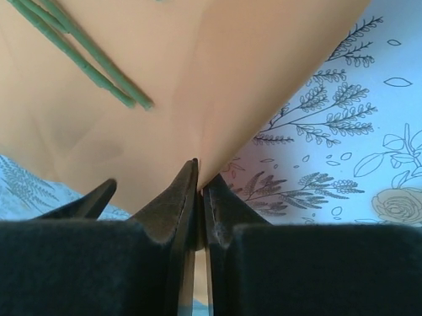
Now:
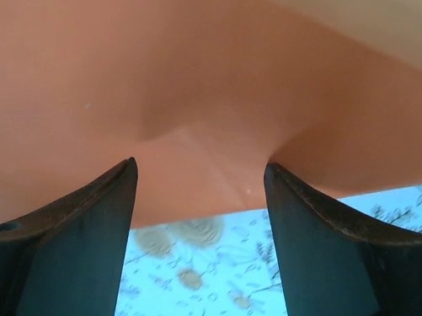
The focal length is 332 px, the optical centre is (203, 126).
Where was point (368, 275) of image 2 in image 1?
on the gripper
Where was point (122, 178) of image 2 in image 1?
on the gripper
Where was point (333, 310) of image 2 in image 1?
on the gripper
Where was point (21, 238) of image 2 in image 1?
on the gripper
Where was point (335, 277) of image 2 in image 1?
on the gripper
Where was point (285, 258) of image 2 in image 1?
on the gripper
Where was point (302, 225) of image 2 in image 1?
on the gripper
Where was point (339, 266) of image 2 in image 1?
on the gripper
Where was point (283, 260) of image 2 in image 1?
on the gripper
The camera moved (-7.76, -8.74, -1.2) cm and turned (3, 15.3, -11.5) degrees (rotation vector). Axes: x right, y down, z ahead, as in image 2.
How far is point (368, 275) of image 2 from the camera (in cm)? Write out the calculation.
Match in image 1: it moves with the camera, so can't triangulate
Depth ≈ 5.7 cm
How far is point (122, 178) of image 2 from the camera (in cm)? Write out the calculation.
Match in image 1: it moves with the camera, so can't triangulate
Depth ≈ 12.3 cm
